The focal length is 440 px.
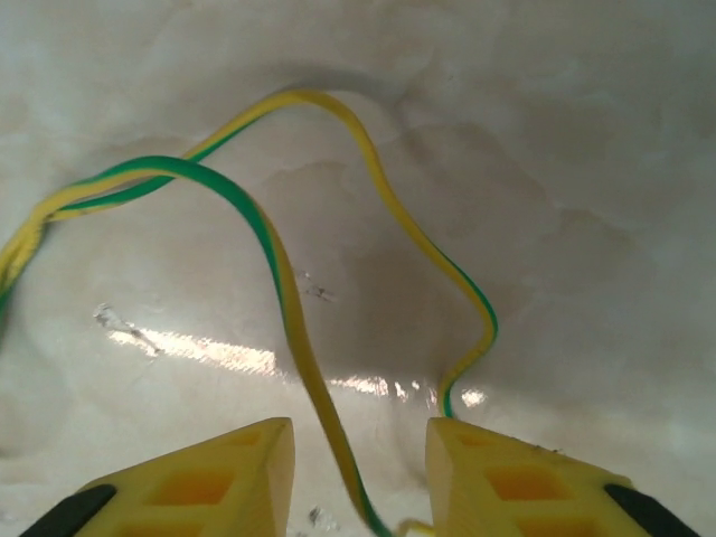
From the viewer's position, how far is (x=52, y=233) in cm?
11.2

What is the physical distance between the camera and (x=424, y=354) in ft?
0.369

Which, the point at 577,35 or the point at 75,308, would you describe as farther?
the point at 75,308

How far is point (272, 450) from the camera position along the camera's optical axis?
3.08 inches

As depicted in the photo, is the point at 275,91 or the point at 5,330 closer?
the point at 275,91

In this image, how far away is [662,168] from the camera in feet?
0.319

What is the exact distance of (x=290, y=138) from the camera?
102 millimetres

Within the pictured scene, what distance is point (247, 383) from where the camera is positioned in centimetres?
11.8

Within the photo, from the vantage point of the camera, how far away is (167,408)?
0.122 m

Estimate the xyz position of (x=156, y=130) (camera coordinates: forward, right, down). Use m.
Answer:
(0.104, -0.048, -0.034)

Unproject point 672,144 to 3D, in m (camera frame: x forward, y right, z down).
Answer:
(0.096, 0.069, -0.028)

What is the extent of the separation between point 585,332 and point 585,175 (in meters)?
0.038

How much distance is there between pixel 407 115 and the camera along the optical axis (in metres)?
0.099

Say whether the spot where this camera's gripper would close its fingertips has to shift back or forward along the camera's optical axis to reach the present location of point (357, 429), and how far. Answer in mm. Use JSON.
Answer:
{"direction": "forward", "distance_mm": 26}

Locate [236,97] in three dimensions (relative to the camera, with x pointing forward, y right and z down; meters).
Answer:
(0.100, -0.028, -0.040)

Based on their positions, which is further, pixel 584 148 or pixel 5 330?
pixel 5 330

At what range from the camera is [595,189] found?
10.0 cm

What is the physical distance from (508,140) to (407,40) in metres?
0.031

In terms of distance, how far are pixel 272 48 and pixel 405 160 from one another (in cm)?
3.9

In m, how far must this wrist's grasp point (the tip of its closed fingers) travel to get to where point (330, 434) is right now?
0.028

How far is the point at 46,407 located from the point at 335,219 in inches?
3.96

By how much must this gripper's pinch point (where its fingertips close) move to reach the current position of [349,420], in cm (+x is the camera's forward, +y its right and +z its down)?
(2.6, -0.3, 0.4)

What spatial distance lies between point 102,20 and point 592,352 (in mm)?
140

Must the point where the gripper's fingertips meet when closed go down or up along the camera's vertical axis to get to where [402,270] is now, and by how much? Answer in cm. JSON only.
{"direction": "up", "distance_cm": 3.6}

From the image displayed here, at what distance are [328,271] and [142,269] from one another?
0.048 m
